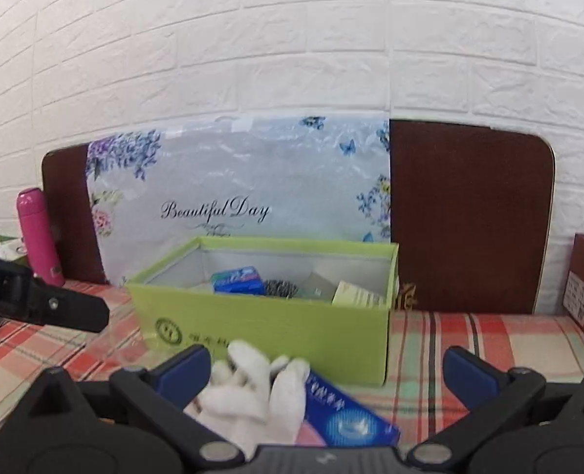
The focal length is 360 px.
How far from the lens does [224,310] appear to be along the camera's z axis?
1.101 feet

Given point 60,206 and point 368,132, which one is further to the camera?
point 60,206

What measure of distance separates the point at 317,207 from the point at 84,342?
0.36 m

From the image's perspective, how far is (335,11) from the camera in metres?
0.40

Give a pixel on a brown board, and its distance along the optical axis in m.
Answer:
(468,221), 0.408 m

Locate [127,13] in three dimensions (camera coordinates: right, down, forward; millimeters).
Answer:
(-282, -375, 479)

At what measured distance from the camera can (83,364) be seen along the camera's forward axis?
364 millimetres

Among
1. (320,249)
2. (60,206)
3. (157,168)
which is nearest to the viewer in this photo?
(320,249)

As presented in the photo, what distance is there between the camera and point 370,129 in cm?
41.5

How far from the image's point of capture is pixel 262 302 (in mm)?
318

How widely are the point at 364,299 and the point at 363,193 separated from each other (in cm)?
12.9

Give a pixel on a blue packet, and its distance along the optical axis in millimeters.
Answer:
(348,416), 266 millimeters

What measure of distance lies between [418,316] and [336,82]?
31.5 centimetres

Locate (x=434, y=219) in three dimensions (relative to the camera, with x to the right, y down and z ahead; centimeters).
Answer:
(17.3, -2.3, 42.1)

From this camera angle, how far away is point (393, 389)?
0.31 m

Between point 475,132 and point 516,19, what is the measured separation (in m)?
0.18

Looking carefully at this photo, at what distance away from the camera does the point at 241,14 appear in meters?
0.44

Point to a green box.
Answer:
(275, 328)

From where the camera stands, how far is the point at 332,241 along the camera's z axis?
0.45m

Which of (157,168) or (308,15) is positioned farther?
(157,168)

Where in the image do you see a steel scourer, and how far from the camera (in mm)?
(280,287), 464 mm
